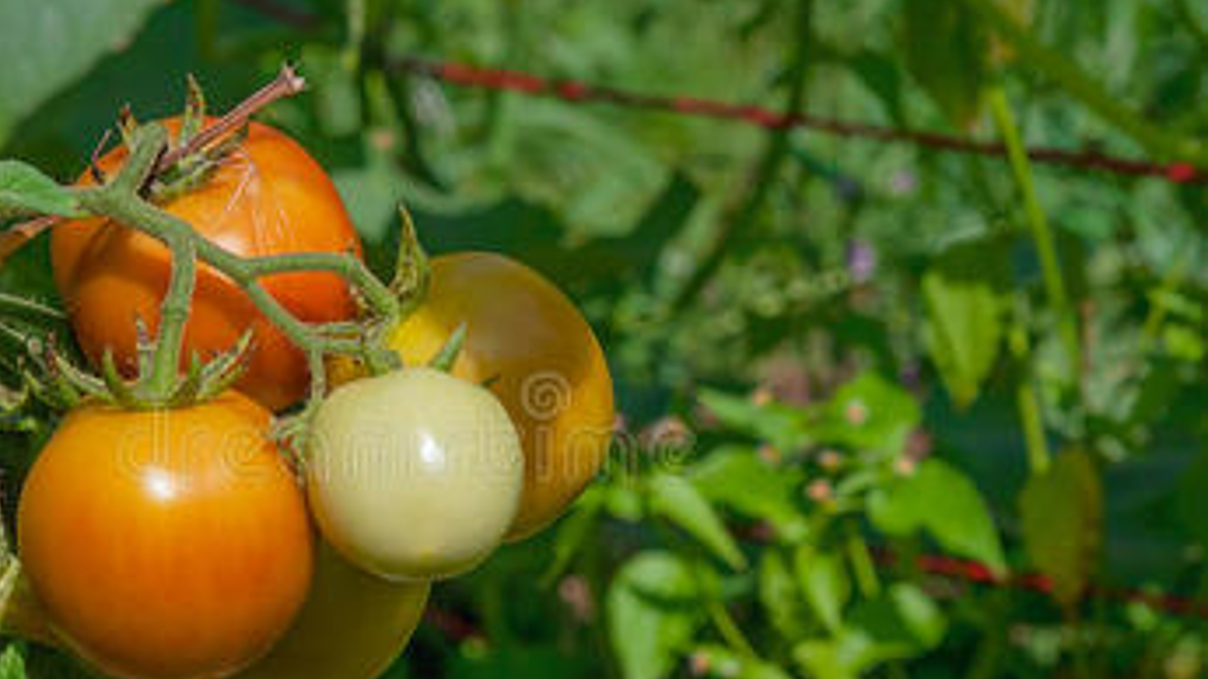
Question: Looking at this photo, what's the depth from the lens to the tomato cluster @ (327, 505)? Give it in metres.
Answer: 0.463

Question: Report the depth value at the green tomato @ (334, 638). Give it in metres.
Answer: 0.498

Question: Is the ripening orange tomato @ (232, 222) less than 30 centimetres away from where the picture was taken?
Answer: No

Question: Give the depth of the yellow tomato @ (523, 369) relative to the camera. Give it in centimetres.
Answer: 48.9

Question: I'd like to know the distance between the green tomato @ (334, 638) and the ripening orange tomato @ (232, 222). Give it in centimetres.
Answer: 8.3

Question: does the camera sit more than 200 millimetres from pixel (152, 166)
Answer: Yes

